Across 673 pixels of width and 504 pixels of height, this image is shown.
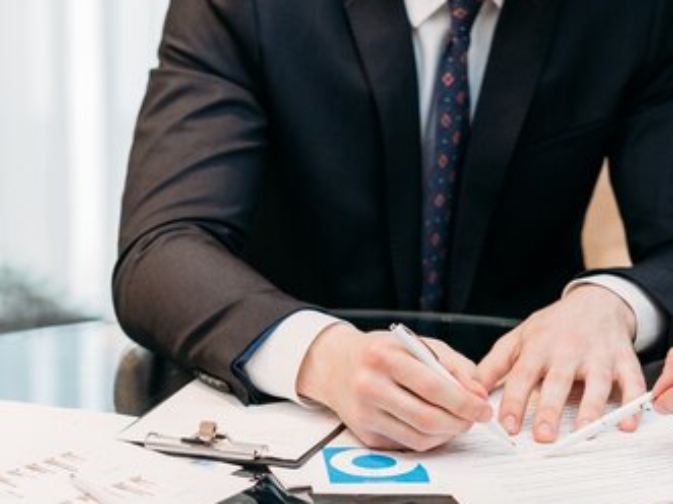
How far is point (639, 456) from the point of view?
1400mm

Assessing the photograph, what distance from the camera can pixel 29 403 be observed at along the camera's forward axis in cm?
158

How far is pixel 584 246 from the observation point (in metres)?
2.33

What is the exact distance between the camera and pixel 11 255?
4.28 meters

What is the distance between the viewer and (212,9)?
80.4 inches

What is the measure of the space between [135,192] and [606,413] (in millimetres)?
708

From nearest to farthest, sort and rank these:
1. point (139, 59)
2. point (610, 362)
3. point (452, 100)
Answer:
point (610, 362)
point (452, 100)
point (139, 59)

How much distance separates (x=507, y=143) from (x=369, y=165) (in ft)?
0.62

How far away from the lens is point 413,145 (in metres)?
2.02

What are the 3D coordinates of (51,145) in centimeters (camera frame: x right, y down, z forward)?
(-80, -30, 425)

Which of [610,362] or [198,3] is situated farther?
[198,3]

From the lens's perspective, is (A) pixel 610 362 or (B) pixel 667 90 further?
(B) pixel 667 90

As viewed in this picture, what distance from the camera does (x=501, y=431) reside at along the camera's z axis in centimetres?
145

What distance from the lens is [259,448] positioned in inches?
54.8

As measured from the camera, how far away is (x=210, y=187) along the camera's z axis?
1.89m

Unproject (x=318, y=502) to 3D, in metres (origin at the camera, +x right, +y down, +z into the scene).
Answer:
(-0.02, 0.22, 1.29)

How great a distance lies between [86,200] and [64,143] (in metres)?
0.17

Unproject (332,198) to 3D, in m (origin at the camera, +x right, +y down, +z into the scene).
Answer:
(-0.01, -0.07, 2.06)

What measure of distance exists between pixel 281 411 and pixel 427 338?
0.31 meters

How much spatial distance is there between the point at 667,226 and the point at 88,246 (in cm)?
259

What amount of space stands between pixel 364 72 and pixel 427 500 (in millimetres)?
845

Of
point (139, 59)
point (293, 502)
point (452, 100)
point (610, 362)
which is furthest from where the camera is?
point (139, 59)
